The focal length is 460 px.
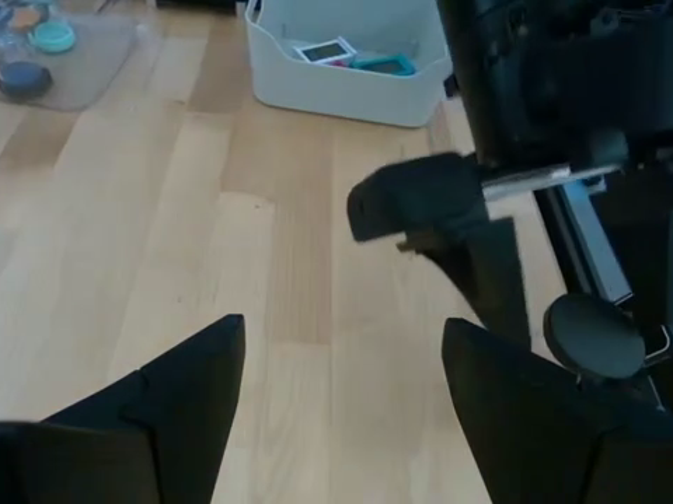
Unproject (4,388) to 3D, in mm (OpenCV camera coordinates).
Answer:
(-202, 83, 257)

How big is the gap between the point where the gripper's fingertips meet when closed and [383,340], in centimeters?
21.7

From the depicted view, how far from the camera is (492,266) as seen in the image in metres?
0.192

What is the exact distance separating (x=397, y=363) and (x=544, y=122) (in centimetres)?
18.0

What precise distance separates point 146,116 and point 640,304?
16.05 inches

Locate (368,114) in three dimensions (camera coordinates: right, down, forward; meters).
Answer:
(0.030, -0.135, 0.449)

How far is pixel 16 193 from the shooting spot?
341 mm

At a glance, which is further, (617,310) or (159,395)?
(617,310)

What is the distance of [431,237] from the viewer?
0.185 m

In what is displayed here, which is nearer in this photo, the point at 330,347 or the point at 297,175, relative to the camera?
the point at 330,347

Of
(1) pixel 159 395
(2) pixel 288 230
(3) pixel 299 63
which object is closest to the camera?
(1) pixel 159 395

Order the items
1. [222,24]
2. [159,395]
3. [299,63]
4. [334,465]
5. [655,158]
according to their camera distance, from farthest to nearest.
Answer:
1. [222,24]
2. [299,63]
3. [334,465]
4. [655,158]
5. [159,395]

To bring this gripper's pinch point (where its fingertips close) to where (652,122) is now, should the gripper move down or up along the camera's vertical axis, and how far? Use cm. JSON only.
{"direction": "up", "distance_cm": 6.4}

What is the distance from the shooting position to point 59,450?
38 mm

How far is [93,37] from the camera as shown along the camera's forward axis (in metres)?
0.477

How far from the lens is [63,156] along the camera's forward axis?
1.221 ft

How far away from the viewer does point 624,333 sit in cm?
23.1

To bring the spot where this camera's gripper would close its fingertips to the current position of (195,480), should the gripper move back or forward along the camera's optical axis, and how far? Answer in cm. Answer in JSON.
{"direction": "back", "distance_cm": 3.7}

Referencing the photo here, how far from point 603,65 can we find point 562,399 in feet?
0.485

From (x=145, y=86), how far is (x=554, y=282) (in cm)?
41.9

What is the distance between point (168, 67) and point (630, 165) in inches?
16.70

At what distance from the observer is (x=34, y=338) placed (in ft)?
0.912

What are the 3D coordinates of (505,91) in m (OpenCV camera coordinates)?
(0.072, -0.069, 0.200)

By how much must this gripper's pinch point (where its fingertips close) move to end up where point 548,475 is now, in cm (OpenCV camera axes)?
(3.0, 1.3, -4.1)

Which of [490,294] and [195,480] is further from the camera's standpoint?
[490,294]

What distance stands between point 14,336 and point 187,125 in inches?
9.23

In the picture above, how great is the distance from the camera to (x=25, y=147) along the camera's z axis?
371 mm
